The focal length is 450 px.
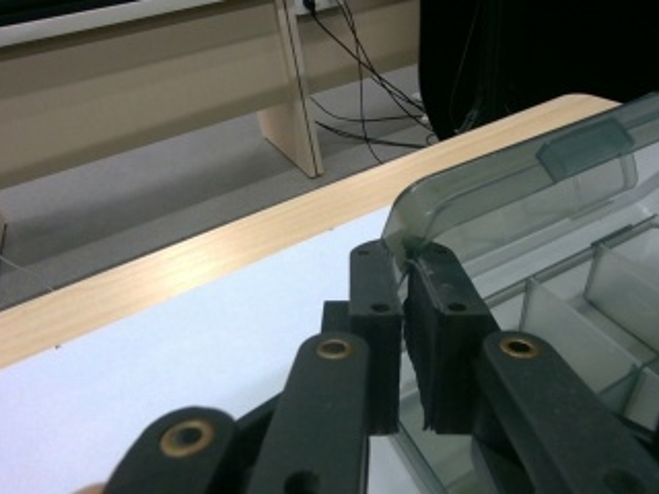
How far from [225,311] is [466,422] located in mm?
240

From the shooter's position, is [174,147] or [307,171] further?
[174,147]

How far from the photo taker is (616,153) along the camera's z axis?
0.12m

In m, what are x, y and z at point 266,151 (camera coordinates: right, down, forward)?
(-0.289, -0.446, 2.112)

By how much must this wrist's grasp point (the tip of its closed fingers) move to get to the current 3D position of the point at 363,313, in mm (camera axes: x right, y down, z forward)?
(-12, 4, -33)

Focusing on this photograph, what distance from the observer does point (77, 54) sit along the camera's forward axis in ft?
4.26

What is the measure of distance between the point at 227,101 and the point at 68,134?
49.0cm

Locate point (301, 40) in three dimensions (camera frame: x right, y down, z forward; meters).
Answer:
(-0.092, -0.701, 1.520)

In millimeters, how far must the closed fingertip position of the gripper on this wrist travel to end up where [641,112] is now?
86

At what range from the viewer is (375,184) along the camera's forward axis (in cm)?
44.2

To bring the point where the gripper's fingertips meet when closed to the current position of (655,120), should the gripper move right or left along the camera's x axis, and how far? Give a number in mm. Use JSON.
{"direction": "right", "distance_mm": 80}

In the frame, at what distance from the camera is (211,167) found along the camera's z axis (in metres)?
2.06

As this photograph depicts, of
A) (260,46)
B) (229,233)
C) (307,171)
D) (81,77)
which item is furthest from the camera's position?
(307,171)

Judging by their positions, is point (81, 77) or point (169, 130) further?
point (169, 130)

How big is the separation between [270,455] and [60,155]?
1.62 m

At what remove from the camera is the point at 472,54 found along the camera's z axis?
1314 mm

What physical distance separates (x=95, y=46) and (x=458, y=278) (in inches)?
59.52

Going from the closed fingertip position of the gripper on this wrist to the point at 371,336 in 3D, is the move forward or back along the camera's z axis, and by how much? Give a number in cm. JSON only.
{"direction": "back", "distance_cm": 3.3}

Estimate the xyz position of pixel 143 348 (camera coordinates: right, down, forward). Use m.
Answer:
(-0.115, 0.063, 0.286)

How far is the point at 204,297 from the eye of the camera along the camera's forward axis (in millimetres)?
315

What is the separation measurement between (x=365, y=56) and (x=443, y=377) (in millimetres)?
1607

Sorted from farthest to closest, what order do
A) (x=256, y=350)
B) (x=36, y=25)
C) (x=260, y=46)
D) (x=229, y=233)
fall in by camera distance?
(x=260, y=46)
(x=36, y=25)
(x=229, y=233)
(x=256, y=350)

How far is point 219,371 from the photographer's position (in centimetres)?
26.1

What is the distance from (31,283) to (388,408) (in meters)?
1.77

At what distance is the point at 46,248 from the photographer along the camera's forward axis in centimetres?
170.3

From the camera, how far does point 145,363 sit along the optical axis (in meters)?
0.28
